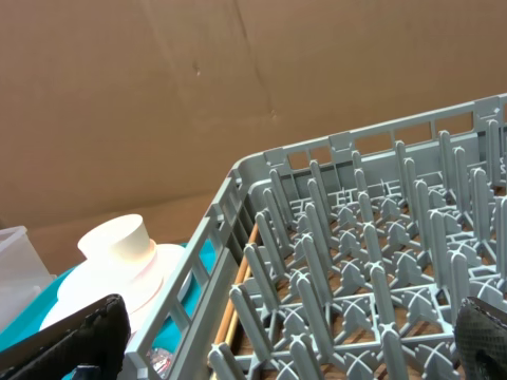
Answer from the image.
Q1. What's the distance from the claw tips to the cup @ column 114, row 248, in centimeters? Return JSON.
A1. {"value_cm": 34.9}

